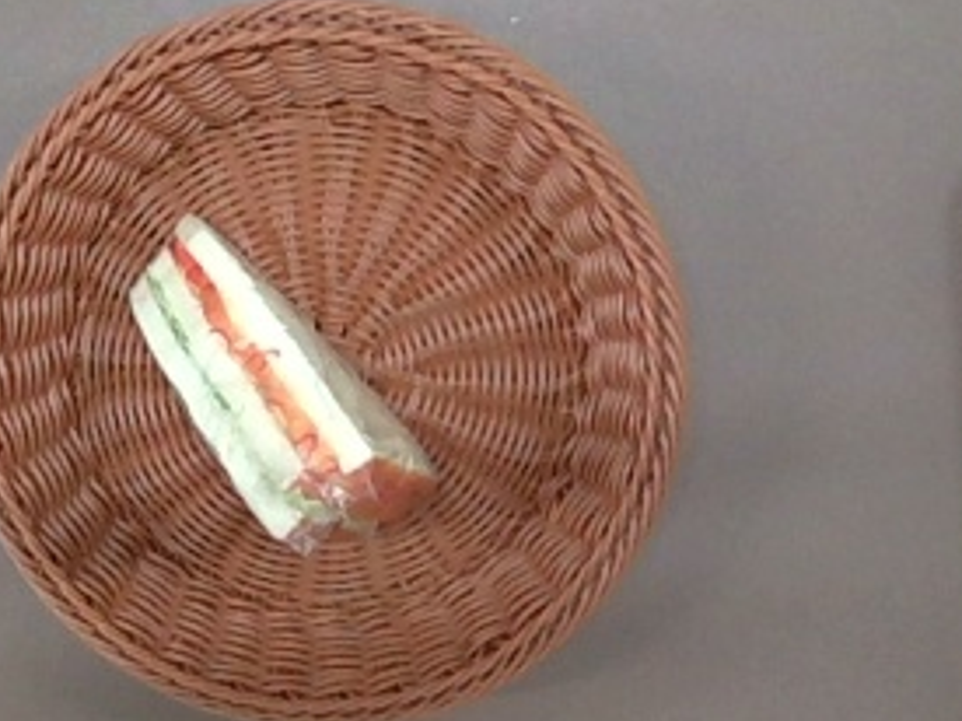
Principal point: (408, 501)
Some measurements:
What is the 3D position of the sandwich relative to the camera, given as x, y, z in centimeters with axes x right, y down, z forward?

[-4.8, -4.2, 49.6]

